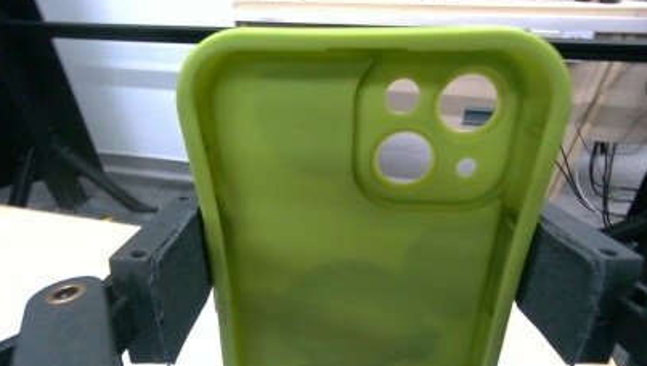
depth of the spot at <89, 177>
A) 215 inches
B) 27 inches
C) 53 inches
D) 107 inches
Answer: C
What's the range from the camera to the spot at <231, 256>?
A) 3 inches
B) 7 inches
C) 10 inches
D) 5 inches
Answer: A
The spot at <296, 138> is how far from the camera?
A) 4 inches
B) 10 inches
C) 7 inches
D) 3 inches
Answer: D
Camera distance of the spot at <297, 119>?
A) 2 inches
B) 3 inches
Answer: B
